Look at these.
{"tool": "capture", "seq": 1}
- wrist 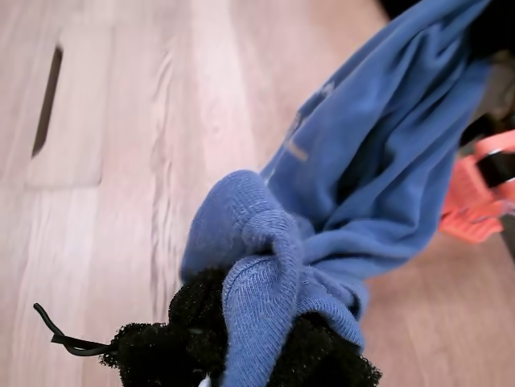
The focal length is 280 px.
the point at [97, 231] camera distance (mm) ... 322
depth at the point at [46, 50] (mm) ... 424
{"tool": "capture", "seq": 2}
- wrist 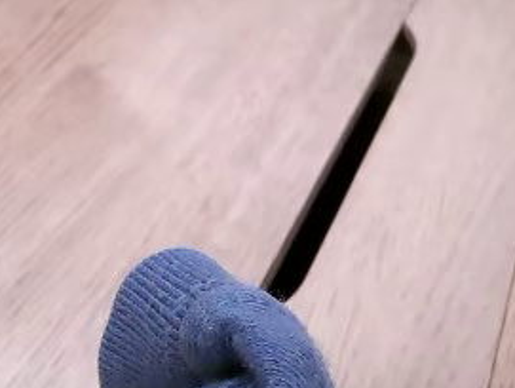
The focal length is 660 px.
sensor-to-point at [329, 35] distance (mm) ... 349
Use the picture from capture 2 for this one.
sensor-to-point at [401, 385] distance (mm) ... 215
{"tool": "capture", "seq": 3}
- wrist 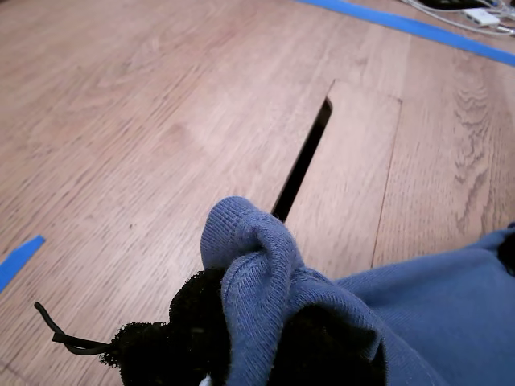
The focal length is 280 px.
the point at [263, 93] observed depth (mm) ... 320
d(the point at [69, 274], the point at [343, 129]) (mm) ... 266
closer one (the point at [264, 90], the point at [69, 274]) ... point at [69, 274]
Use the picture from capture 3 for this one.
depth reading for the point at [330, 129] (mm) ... 292
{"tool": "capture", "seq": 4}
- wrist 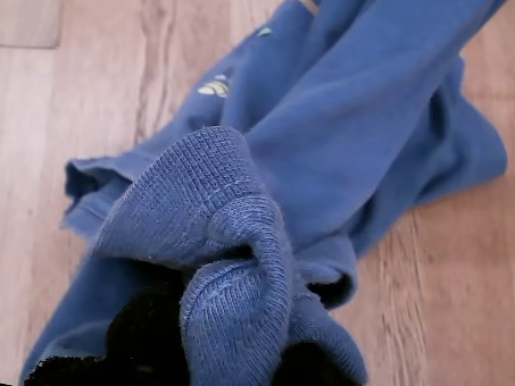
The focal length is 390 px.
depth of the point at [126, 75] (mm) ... 284
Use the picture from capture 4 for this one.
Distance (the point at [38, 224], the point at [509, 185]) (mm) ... 350
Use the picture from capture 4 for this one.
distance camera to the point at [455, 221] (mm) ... 311
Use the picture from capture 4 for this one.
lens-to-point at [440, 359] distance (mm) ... 295
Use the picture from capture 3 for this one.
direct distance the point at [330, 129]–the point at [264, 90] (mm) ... 91
